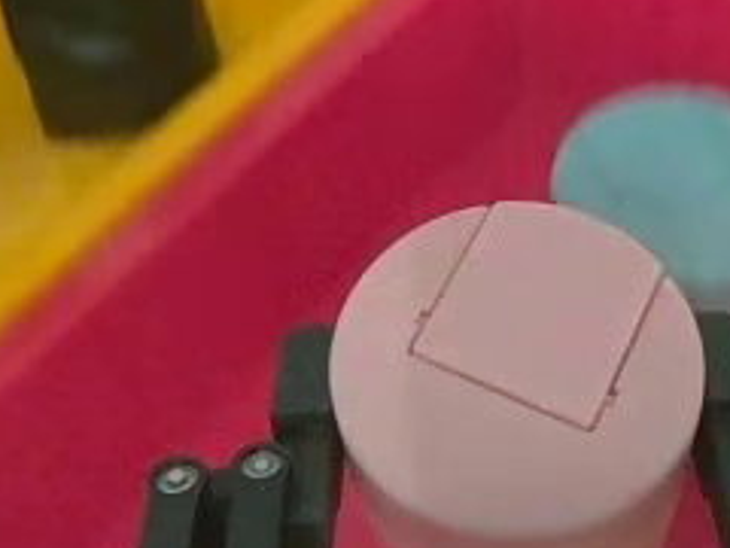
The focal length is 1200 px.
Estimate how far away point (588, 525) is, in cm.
13.1
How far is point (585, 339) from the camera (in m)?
0.144
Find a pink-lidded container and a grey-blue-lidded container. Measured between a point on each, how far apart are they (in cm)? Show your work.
Pink-lidded container: at (515, 348), depth: about 14.4 cm
Grey-blue-lidded container: at (685, 165), depth: about 23.3 cm
Gap in the image plane: about 4.1 cm
Depth gap = 23.3 - 14.4 = 8.9 cm
Distance = sqrt(gap in the image plane^2 + depth gap^2) = sqrt(4.1^2 + 8.9^2) = 9.8 cm
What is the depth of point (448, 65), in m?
0.317
